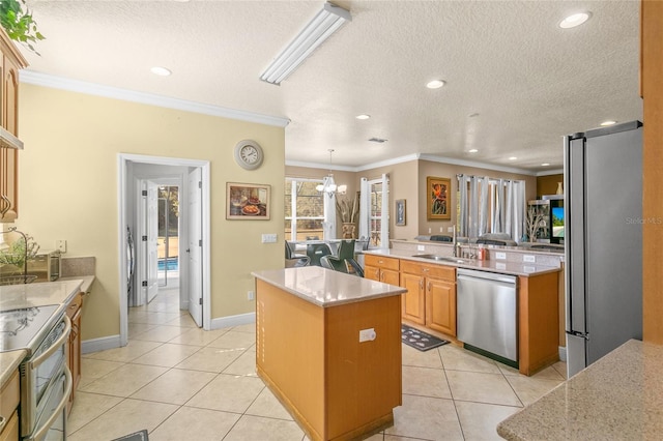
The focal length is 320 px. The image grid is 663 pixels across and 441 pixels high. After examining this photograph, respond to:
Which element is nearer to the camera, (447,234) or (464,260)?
(464,260)

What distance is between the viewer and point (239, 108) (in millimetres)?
3781

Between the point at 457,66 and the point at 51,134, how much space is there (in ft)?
12.4

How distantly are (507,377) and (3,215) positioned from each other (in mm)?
3849

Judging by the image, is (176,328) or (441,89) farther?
(176,328)

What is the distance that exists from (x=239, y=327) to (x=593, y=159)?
3.74 metres

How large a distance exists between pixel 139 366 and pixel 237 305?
1.26m

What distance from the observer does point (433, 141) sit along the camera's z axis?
17.6ft

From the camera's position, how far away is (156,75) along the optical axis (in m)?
2.91

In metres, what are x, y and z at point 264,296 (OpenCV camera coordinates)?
(-0.54, 0.61, 2.56)

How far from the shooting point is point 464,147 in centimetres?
584

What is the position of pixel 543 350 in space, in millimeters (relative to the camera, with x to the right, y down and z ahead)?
(1955, 1200, 2926)

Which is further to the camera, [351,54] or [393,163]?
[393,163]

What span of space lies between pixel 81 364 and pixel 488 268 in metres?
3.86

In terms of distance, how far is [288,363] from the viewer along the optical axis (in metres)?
2.21

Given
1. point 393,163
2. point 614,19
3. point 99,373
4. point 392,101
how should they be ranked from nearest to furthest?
1. point 614,19
2. point 99,373
3. point 392,101
4. point 393,163

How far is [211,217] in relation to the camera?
149 inches

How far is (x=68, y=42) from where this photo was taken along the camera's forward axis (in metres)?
2.39

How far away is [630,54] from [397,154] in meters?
4.13

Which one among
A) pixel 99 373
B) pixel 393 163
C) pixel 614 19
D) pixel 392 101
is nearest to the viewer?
pixel 614 19

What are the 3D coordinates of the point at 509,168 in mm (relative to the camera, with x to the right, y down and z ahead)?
(4509, -1328, 8047)

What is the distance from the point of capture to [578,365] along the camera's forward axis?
6.11 feet

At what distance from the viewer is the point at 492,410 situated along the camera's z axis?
2260 mm
